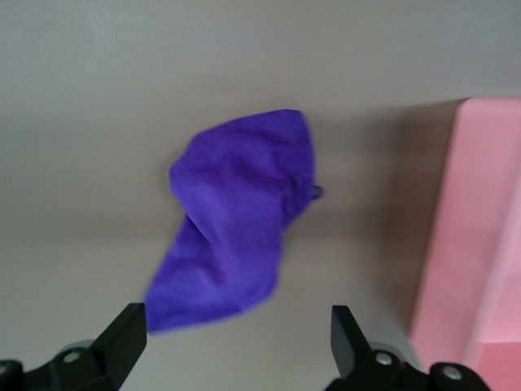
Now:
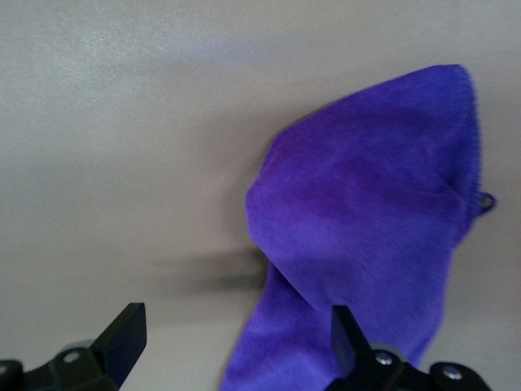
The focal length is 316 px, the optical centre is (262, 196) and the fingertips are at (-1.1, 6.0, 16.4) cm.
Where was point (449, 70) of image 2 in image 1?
[293, 113]
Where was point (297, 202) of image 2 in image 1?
[197, 175]
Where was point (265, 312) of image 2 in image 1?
[180, 242]
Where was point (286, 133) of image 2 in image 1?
[199, 134]
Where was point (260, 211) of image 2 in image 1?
[176, 177]
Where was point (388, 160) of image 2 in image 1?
[254, 158]
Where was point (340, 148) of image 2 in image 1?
[226, 148]
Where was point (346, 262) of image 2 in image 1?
[222, 213]
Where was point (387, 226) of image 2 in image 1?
[244, 195]
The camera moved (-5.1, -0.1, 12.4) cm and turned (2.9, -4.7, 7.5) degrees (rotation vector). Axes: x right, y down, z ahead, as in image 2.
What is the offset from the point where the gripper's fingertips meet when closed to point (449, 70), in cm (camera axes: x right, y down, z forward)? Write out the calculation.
Match in image 1: (293, 113)
Lens distortion: small
Without the rotation = (293, 113) rotated by (-2.9, 4.7, -7.5) degrees = (309, 124)
Parallax in x = 309 - 449 = -140 px
Pixels from centre = 309 - 262 = 47 px
Depth = (focal length * move right - pixels from centre * move ahead) / parallax = (316 * (-5.1) - 47 * 12.4) / (-140) = (-1611.6 - 582.8) / (-140) = -2194.4 / (-140) = 15.7 cm
Right of the camera ≈ 9.5 cm
Down from the camera ≈ -6.3 cm
Offset = (right, down, depth) - fingertips = (9.5, -6.3, 15.7) - (-1.1, 6.0, 16.4) = (10.6, -12.3, -0.7) cm
Would the fingertips close on that exact spot? no
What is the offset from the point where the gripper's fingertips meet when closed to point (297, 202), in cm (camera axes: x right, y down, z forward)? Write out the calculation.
Match in image 1: (197, 175)
Lens distortion: small
Without the rotation = (197, 175) rotated by (-2.9, 4.7, -7.5) degrees = (223, 198)
Parallax in x = 223 - 297 = -74 px
Pixels from centre = 223 - 262 = -39 px
Depth = (focal length * move right - pixels from centre * move ahead) / parallax = (316 * (-5.1) - (-39) * 12.4) / (-74) = (-1611.6 - (-483.6)) / (-74) = -1128 / (-74) = 15.2 cm
Right of the camera = (x - centre x) * depth / focal length = (297 - 262) * 15.2 / 316 = 1.7 cm
Down from the camera = (y - centre y) * depth / focal length = (202 - 196) * 15.2 / 316 = 0.3 cm
Offset = (right, down, depth) - fingertips = (1.7, 0.3, 15.2) - (-1.1, 6.0, 16.4) = (2.8, -5.7, -1.2) cm
Would the fingertips close on that exact spot? no
